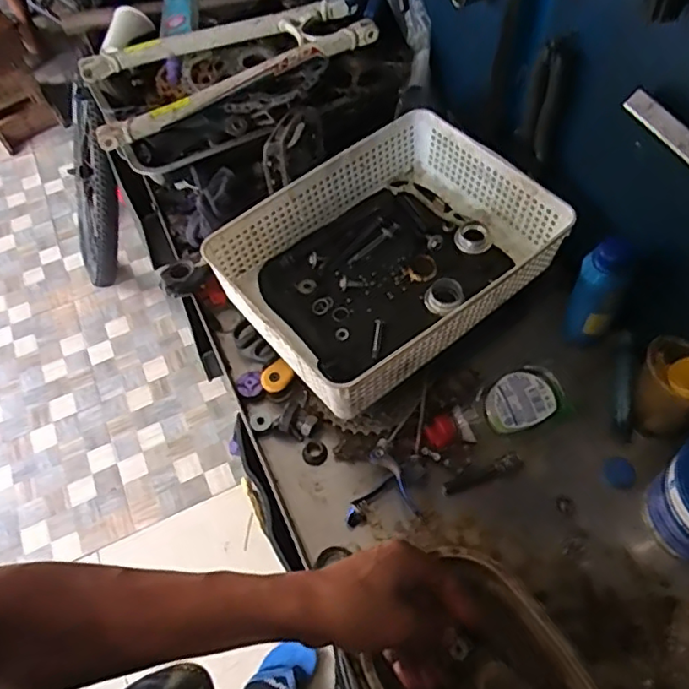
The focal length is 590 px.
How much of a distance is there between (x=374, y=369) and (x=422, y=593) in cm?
18.8

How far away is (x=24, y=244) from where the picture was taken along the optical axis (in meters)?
1.961

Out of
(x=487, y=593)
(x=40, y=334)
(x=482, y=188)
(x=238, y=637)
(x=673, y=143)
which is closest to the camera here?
(x=238, y=637)

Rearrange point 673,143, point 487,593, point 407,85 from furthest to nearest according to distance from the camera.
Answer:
point 407,85, point 487,593, point 673,143

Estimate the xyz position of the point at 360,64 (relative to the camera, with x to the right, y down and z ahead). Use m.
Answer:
(0.022, -0.372, 0.784)

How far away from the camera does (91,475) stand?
152.8 centimetres

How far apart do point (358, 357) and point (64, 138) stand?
6.620 ft

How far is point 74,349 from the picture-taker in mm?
1725

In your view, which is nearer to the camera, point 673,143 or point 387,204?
point 673,143

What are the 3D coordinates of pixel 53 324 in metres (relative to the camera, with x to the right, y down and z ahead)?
(-0.872, -0.059, 1.768)

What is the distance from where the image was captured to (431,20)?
779mm

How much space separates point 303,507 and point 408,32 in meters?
0.638

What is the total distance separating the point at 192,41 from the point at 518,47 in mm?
446

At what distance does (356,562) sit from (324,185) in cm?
43.6

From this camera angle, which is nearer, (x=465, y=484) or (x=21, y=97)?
(x=465, y=484)

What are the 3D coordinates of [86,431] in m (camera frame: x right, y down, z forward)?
(-0.698, 0.236, 1.596)

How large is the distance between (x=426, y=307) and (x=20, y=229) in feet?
5.979

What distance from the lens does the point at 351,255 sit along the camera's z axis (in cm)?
69.3

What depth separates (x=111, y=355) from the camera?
1.718 meters

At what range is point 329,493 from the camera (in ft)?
1.980

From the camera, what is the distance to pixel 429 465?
60.3 cm

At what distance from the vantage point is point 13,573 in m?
0.390
